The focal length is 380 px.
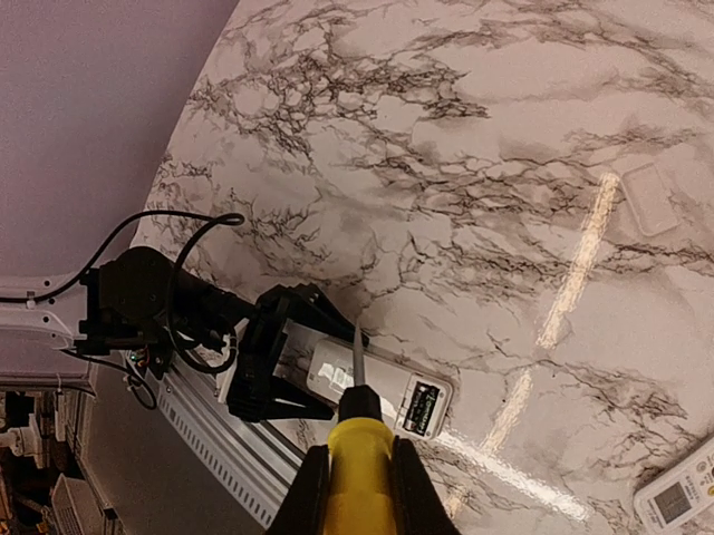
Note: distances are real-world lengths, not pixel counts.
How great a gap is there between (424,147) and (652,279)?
235 millimetres

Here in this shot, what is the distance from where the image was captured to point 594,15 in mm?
267

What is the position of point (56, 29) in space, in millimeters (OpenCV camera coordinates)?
(-496, -400, 435)

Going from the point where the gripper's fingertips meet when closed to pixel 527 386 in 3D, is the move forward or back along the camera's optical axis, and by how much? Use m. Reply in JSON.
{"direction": "forward", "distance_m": 0.179}

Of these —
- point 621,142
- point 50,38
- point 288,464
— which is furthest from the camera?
point 50,38

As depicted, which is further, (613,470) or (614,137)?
(614,137)

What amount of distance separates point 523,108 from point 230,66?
0.480 meters

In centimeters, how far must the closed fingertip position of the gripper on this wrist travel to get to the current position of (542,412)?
23.5

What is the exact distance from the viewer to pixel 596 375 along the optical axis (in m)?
0.244

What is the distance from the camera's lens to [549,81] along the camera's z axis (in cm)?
29.1

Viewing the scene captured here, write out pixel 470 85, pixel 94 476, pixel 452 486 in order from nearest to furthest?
pixel 452 486 → pixel 470 85 → pixel 94 476

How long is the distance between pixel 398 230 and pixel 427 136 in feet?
0.315

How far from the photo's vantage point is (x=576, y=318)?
26.0 centimetres

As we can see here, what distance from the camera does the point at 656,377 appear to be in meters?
0.217

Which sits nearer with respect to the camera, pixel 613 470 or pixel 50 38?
pixel 613 470

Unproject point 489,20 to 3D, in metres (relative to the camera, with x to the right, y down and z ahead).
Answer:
(0.147, -0.256, 0.329)

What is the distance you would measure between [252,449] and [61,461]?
1.093m

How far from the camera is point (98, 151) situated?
0.587 m

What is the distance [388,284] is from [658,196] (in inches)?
9.88

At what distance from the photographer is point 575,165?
274 millimetres

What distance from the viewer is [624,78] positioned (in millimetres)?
252

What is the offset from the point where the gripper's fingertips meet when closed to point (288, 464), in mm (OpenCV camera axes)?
(-69, 170, 291)

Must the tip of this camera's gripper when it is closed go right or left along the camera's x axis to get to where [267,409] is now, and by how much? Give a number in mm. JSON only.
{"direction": "left", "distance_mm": 75}

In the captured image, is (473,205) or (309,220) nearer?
(473,205)

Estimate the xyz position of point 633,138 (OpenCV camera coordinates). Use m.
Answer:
(0.235, -0.104, 0.246)

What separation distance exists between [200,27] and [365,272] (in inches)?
25.43

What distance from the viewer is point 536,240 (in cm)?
28.6
